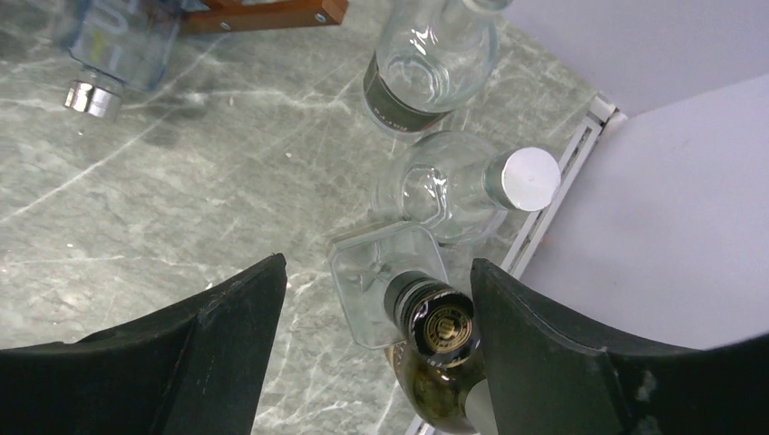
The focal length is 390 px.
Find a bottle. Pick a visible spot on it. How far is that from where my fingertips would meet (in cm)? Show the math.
Where the fingertips would meet: pixel (376, 265), depth ≈ 14.9 cm
Bottle: pixel (450, 186), depth ≈ 27.5 cm
Ahead = object depth - fingertip depth = 27.5 - 14.9 = 12.6 cm
Right of the fingertips ≈ 4.7 cm
Down from the fingertips ≈ -3.9 cm
Straight-line distance = √(ahead² + right² + down²) = √(12.6² + 4.7² + (-3.9)²) = 14.0 cm
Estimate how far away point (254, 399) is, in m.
0.120
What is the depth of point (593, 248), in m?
0.422
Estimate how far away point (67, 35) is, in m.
0.278
